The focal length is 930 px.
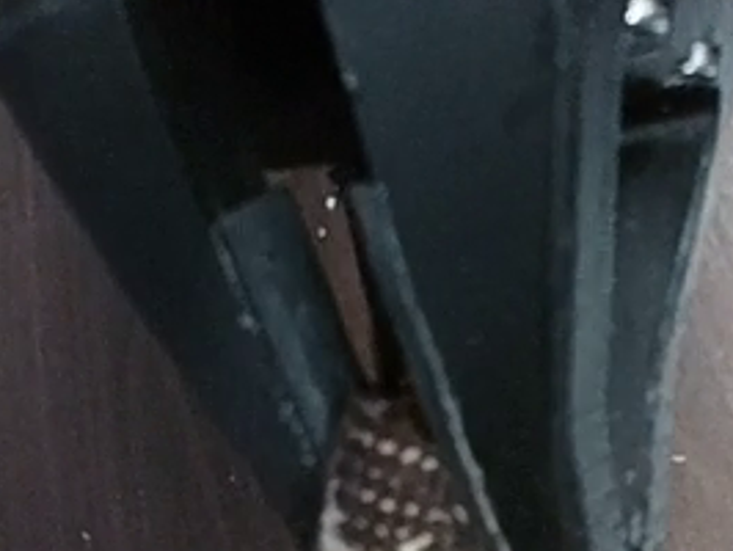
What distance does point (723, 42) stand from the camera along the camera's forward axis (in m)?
0.098

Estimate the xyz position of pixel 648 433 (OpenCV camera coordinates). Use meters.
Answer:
(0.029, 0.016, 0.091)

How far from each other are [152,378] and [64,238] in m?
0.079

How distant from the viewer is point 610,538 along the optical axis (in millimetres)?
75

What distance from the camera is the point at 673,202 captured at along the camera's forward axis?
0.097 meters

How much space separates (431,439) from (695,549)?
25.9 cm

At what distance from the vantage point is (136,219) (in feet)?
0.249

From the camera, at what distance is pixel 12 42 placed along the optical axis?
0.249 feet

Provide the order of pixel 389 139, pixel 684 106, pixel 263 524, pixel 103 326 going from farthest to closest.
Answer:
1. pixel 103 326
2. pixel 263 524
3. pixel 684 106
4. pixel 389 139

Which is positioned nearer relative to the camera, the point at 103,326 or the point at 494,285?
the point at 494,285

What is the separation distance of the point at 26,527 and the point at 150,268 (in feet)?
1.094

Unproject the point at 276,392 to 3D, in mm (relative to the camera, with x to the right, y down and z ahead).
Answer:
(-7, 10, 76)

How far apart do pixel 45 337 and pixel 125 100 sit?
0.337m

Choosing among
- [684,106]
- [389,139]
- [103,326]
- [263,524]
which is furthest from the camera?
[103,326]

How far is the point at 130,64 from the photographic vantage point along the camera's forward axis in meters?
0.071

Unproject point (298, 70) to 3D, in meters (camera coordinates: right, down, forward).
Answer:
(-0.007, -0.019, 0.085)

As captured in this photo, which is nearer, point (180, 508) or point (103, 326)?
point (180, 508)

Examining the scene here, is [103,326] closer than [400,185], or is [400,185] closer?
[400,185]

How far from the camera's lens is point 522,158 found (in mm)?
60

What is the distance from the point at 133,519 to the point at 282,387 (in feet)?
0.997

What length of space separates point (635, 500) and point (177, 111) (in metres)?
0.055

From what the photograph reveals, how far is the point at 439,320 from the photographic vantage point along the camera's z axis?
66 mm

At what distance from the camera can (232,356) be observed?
77 mm
